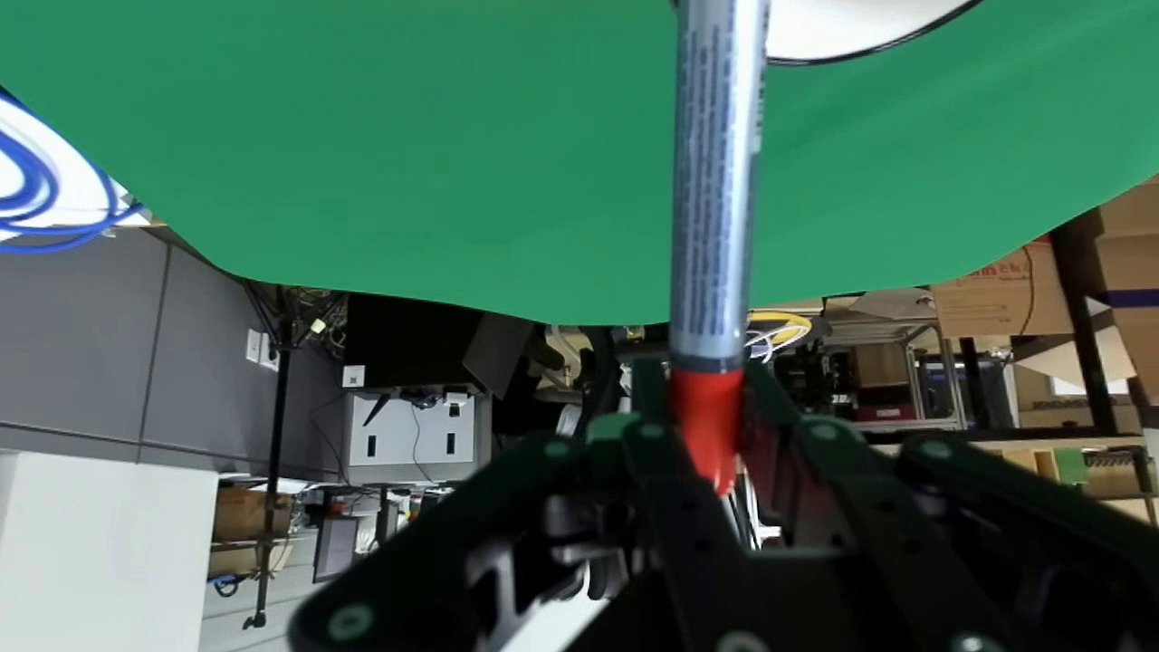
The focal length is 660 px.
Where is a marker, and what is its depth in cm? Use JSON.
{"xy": [722, 33], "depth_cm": 12.5}
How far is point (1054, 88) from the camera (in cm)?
35.7
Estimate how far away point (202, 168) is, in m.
0.412
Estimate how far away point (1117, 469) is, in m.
2.615
